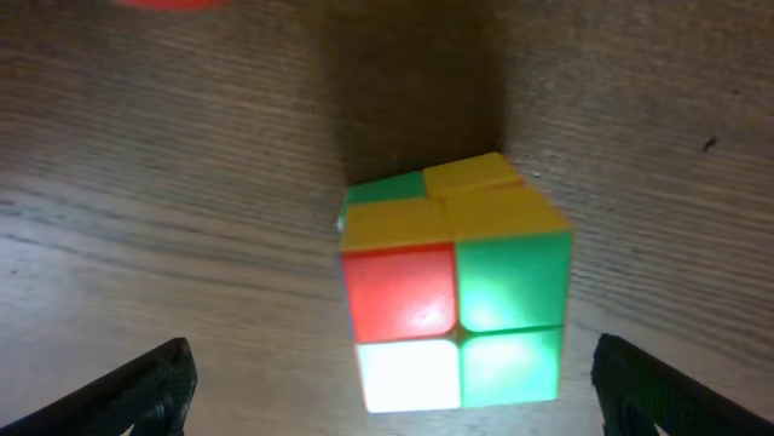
- What's the grasp width for the colour cube?
- My estimate is 1.9 inches.
